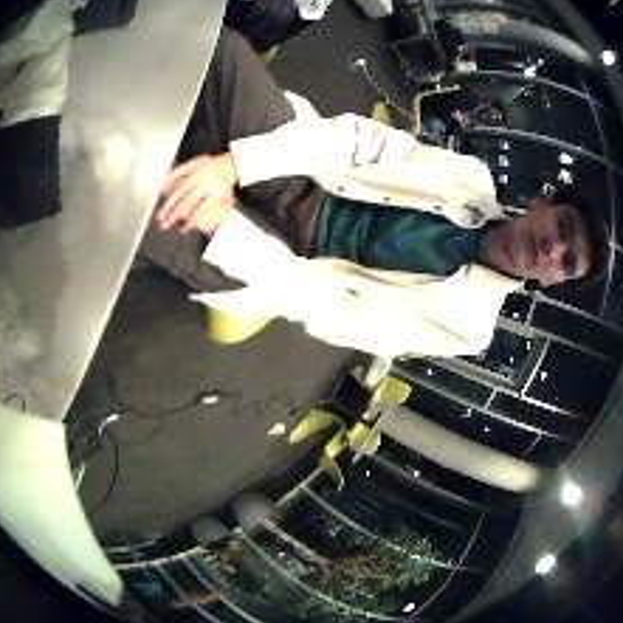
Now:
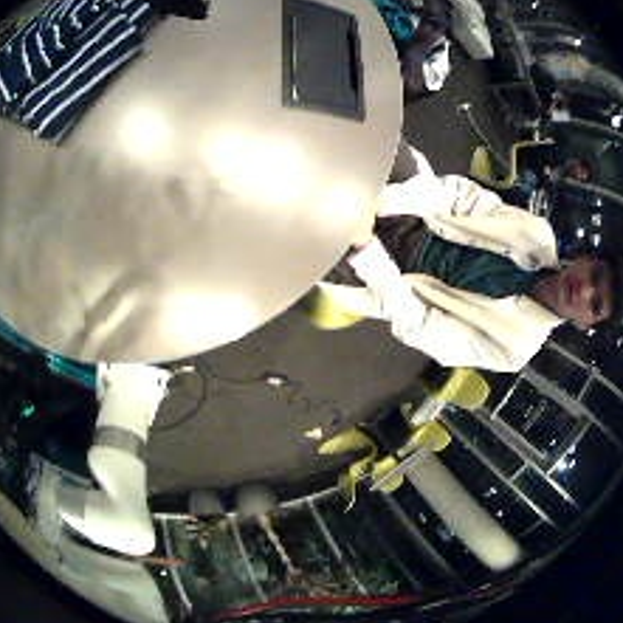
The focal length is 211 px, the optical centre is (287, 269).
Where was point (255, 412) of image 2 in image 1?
[205, 435]
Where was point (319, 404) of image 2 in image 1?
[269, 402]
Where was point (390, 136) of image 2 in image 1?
[197, 38]
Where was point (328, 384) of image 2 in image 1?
[270, 381]
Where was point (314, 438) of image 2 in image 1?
[278, 433]
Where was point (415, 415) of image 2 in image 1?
[369, 375]
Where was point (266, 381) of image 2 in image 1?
[201, 402]
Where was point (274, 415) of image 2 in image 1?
[227, 430]
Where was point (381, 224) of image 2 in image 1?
[257, 196]
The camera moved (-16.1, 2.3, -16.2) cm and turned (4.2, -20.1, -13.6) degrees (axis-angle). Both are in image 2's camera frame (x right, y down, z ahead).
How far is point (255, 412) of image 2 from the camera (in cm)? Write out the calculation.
In image 1: (205, 435)
Lens distortion: too large to triangulate
Depth ~ 143.2 cm
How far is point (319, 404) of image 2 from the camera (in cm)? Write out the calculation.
In image 1: (269, 402)
Lens distortion: too large to triangulate
Depth ~ 164.2 cm
